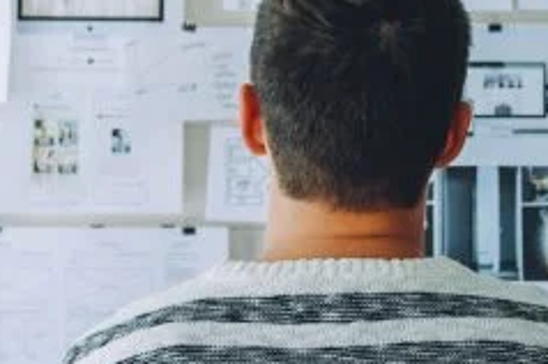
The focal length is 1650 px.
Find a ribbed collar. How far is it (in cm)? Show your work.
Pixel: (339, 268)
Edge pixels: (206, 273), (466, 268)
Span in pixels = √((466 - 206)² + (273 - 268)²) = 260 px
Real span ≈ 19.5 cm
Distance from the camera = focal length × real span / span in pixels = 1650 × 19.5 / 260 = 123.8 cm
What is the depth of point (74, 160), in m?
1.880
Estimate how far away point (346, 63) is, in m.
1.242
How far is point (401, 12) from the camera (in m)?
1.246
